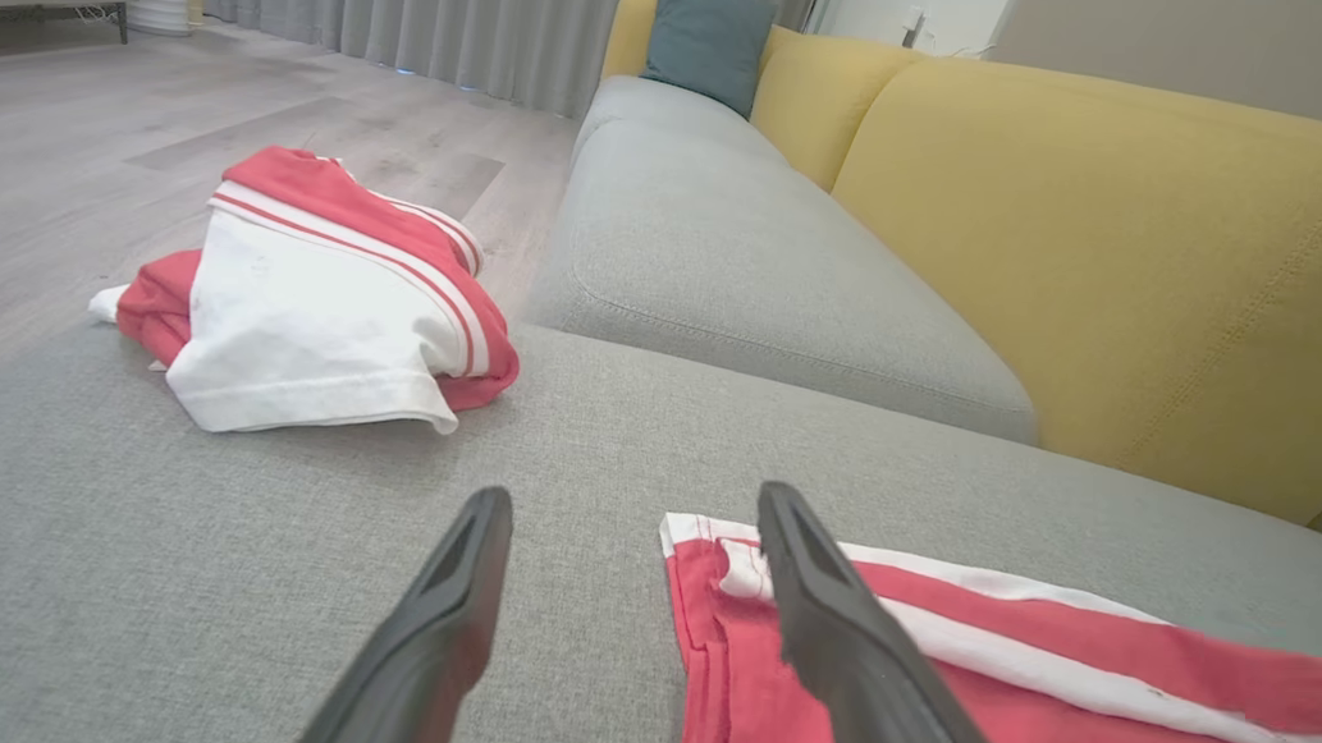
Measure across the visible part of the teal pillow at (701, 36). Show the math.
Real size ≈ 43.1 cm
Opposite edges: (655, 17), (759, 60)
Size in pixels = √((759 - 655)² + (60 - 17)²) = 113 px
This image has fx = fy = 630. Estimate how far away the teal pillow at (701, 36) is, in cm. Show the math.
Depth = focal length · real size / size in pixels = 630 · 43.1 / 113 = 240.3 cm
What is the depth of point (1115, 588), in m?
0.318
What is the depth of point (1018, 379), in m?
0.731
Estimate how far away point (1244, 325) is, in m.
0.552
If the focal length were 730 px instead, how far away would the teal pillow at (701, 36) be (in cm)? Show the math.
Depth = focal length · real size / size in pixels = 730 · 43.1 / 113 = 278.4 cm
